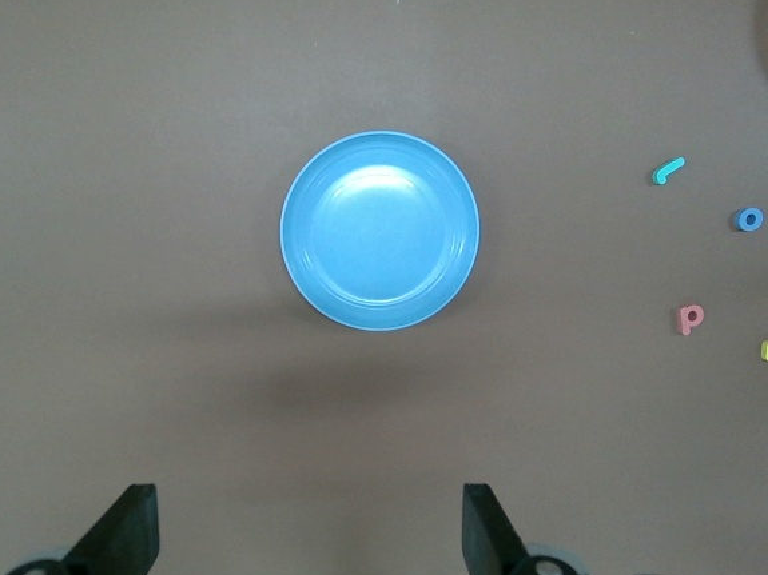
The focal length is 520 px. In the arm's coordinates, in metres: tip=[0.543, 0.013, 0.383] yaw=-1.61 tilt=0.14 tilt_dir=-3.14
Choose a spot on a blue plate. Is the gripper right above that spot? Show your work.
Blue plate: pixel (381, 220)
Going straight down, the gripper lands at: (332, 275)
Gap right in the image ≈ 0.052 m
Gap up in the image ≈ 0.054 m
Image right, in the arm's axes = (cos(yaw), sin(yaw)) = (cos(-1.61), sin(-1.61)) = (-0.039, -0.999)
Image up, in the arm's axes = (-sin(yaw), cos(yaw)) = (0.999, -0.039)
Move = gap right · image right + gap up · image up = 0.052 · (-0.039, -0.999) + 0.054 · (0.999, -0.039) = (0.052, -0.054) m
New position = tip + move = (0.543, 0.013) + (0.052, -0.054) = (0.595, -0.041) m
Distance to move = √(0.052² + (-0.054)²) = 0.075 m
Lined up (within 0.02 m)? 0.075 ≥ 0.02, so no
